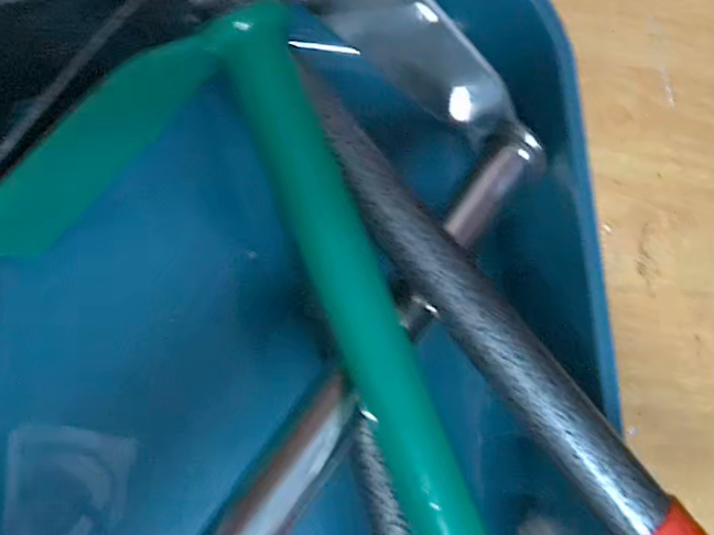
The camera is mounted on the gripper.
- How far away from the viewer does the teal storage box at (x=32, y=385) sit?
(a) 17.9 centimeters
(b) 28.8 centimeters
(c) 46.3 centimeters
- (b)
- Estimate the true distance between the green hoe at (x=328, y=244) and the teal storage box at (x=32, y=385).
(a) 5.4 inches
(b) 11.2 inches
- (a)
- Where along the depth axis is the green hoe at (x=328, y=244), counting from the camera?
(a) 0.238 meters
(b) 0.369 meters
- (a)
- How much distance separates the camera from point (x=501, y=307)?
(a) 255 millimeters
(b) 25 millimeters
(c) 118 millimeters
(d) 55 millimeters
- (a)
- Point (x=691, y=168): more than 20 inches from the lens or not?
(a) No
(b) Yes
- (a)
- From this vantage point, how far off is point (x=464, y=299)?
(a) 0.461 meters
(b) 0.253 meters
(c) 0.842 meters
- (b)
